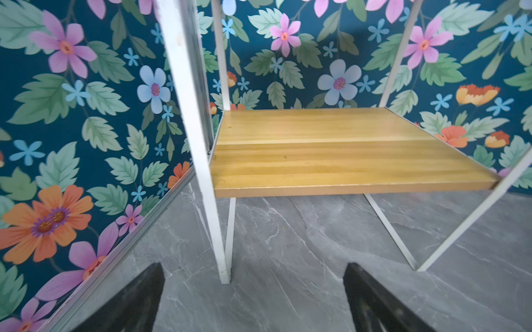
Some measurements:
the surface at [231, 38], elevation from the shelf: 94 millimeters
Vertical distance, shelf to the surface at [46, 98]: 49 millimeters
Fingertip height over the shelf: 20 millimeters
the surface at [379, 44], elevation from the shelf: 84 millimeters
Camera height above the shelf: 116 millimeters
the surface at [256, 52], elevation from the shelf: 67 millimeters
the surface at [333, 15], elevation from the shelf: 129 millimeters
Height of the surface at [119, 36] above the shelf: 106 millimeters
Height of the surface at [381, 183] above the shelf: 0 millimeters
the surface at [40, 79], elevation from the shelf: 69 millimeters
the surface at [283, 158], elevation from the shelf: 0 millimeters
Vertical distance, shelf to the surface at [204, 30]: 110 millimeters
